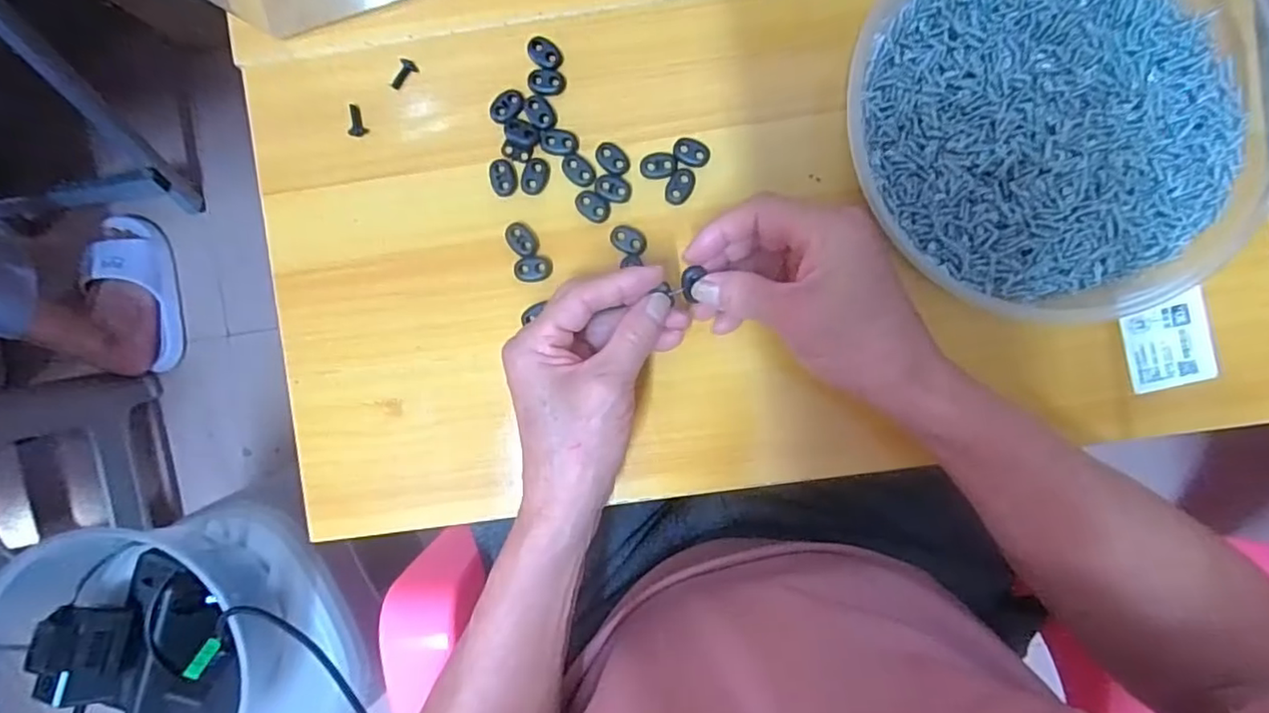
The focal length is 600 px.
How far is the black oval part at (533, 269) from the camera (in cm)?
36.2
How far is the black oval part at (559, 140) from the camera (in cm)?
36.0
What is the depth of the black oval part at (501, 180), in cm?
36.0
